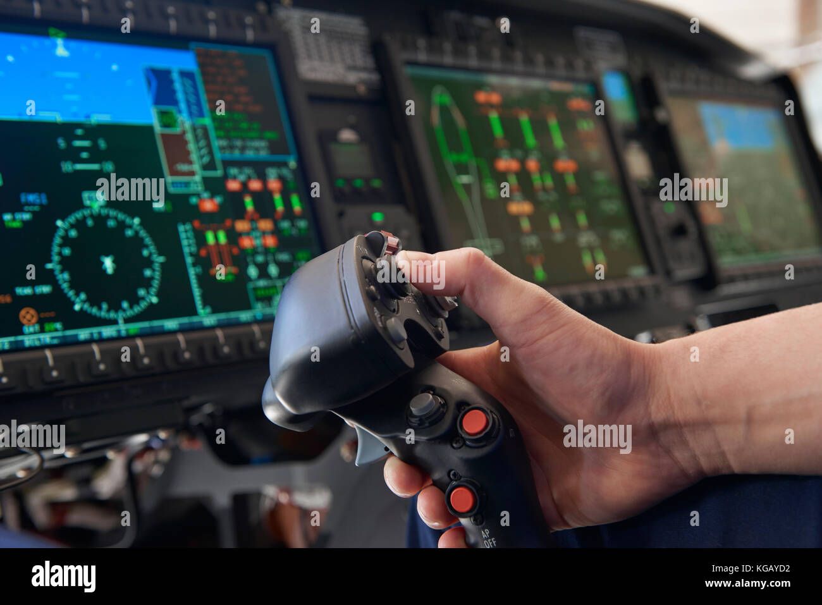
How far from the camera would you say the glass cockpit display screen at pixel (530, 172) is? Answer in a sentence.
The glass cockpit display screen at pixel (530, 172) is at a depth of 32.6 in.
By how much does the camera's distance to point (719, 108) exceed its distance to the black joystick grip at pixel (398, 386)? Answer in a sentence.
How much farther point (719, 108) is than the black joystick grip at pixel (398, 386) from the camera: 23.5 in.
Measure how far the black joystick grip at pixel (398, 386) and the glass cockpit display screen at pixel (530, 172) are from each other. Answer in a sentence.
The direct distance between the black joystick grip at pixel (398, 386) and the glass cockpit display screen at pixel (530, 172) works out to 15.3 in.
